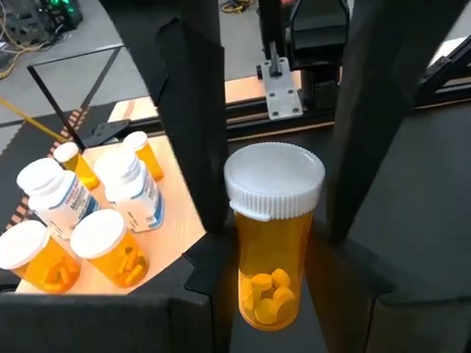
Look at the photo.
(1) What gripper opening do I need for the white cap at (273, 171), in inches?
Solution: Approx. 0.9 inches
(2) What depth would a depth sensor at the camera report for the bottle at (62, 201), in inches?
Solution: Approx. 12.3 inches
